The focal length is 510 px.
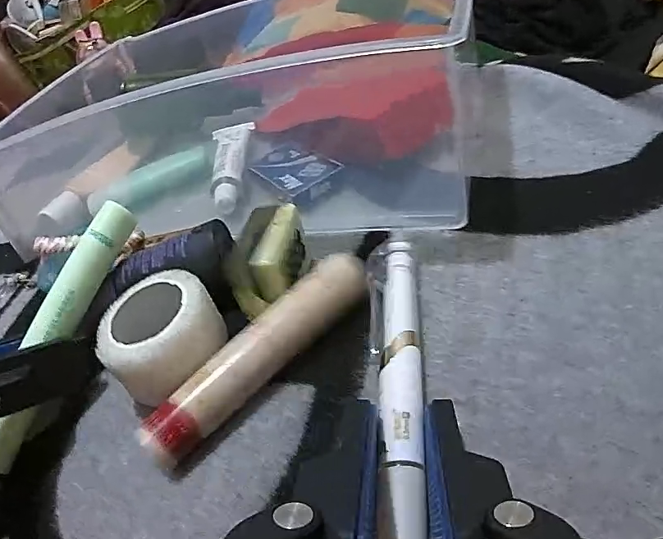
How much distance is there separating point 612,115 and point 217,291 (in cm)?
19.3

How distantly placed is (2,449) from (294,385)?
0.352 feet

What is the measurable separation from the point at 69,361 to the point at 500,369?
135mm

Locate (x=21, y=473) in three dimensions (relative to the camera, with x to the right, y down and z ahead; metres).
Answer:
(-0.112, 0.069, 0.145)

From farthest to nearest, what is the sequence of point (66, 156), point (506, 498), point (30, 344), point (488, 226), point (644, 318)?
point (66, 156) → point (488, 226) → point (30, 344) → point (644, 318) → point (506, 498)

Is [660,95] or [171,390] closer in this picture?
[171,390]

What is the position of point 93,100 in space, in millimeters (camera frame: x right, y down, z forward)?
(-167, -116, 310)

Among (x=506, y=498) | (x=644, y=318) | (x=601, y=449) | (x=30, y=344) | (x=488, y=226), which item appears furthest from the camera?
(x=488, y=226)

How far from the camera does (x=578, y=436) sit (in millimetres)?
112

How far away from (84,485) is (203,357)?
5.9 cm

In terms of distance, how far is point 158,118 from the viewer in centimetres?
17.7

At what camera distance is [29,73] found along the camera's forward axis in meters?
1.69

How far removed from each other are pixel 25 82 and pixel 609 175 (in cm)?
212.7

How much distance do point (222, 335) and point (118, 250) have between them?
0.06 metres

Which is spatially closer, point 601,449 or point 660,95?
point 601,449

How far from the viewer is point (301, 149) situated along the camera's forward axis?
174 mm

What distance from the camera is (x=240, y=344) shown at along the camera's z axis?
0.14 metres

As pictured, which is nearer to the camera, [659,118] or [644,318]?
[644,318]

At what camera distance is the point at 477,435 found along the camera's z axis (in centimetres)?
12.1

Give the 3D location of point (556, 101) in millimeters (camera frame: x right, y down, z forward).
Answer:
(110, -86, 227)

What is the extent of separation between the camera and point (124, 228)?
0.18m

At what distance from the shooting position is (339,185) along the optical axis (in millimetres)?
181

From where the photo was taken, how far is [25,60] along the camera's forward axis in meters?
1.64
